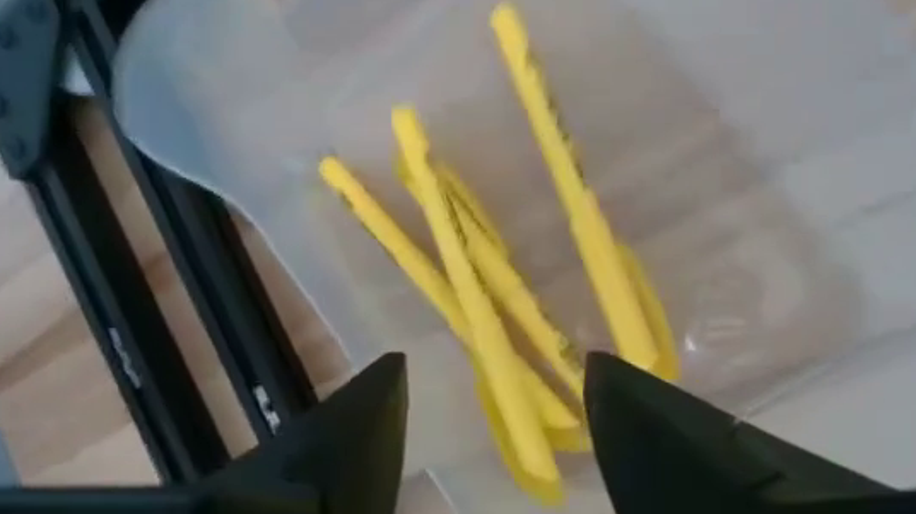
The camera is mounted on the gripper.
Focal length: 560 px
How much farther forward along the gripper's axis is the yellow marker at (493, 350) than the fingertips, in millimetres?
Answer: 56 millimeters more.
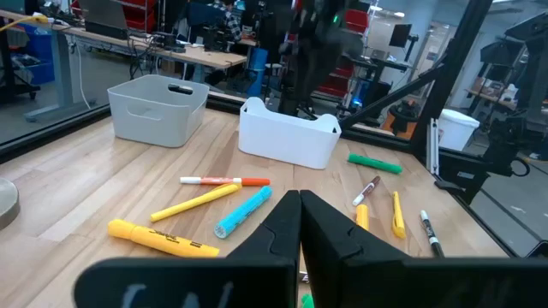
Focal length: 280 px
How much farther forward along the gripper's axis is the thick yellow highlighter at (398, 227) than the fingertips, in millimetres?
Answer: 248 millimeters more.
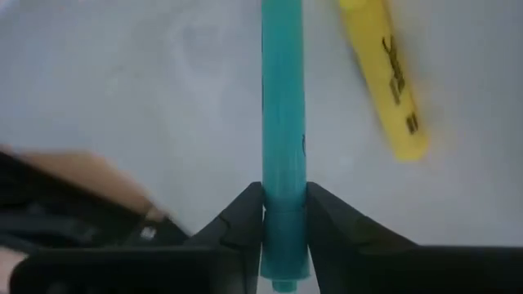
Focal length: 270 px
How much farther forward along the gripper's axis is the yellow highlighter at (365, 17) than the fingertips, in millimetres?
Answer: 49 millimeters more.
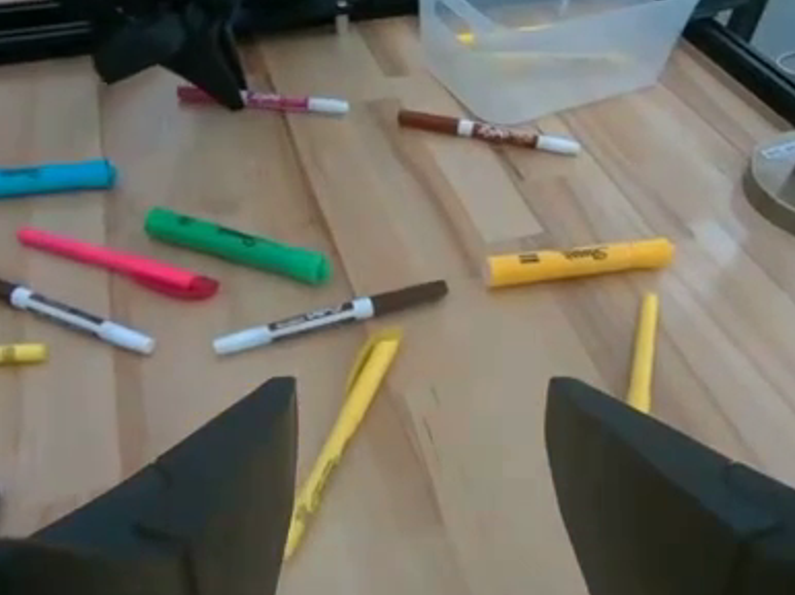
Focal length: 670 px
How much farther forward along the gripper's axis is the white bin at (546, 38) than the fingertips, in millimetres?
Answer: 413 millimeters more.
